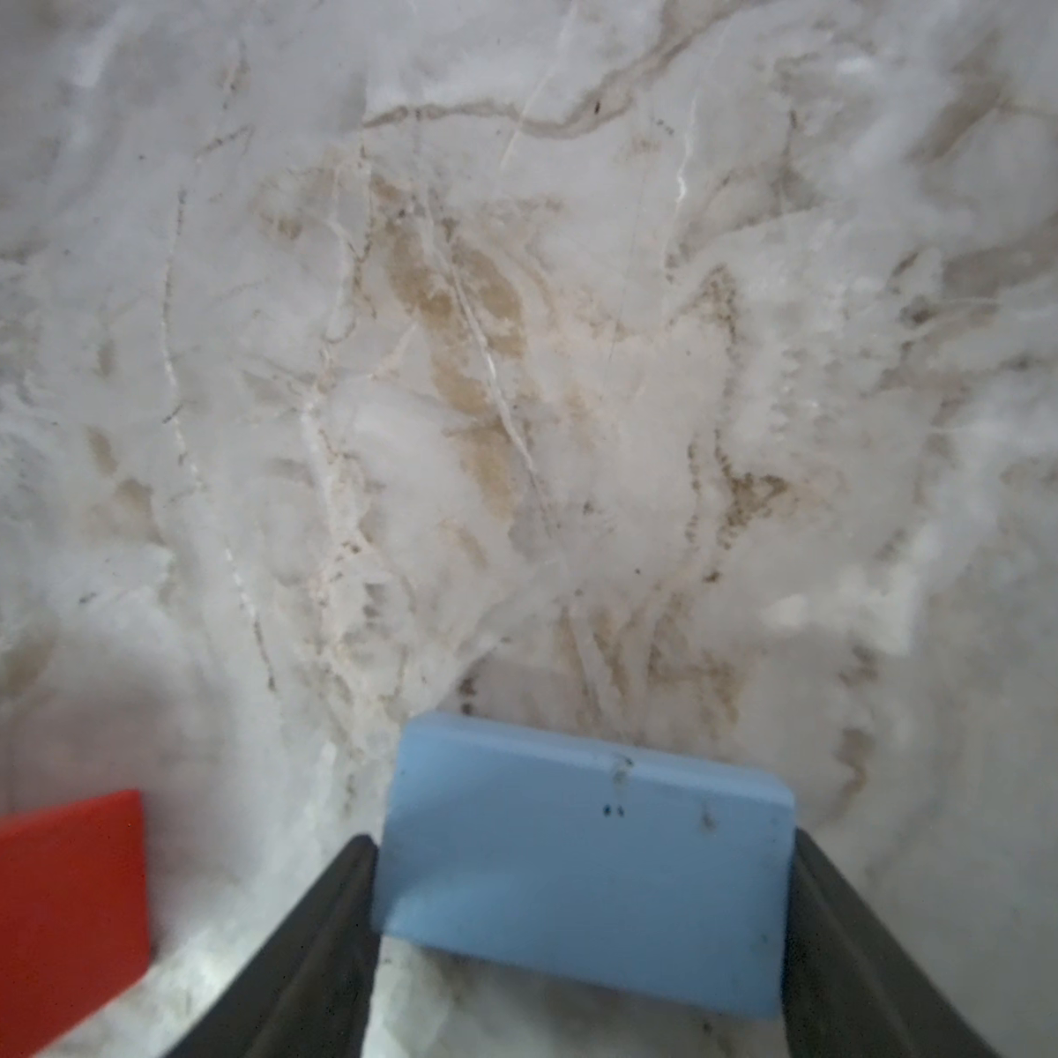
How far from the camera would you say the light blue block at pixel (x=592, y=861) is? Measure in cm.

8.6 centimetres

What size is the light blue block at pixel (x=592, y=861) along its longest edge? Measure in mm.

59 millimetres

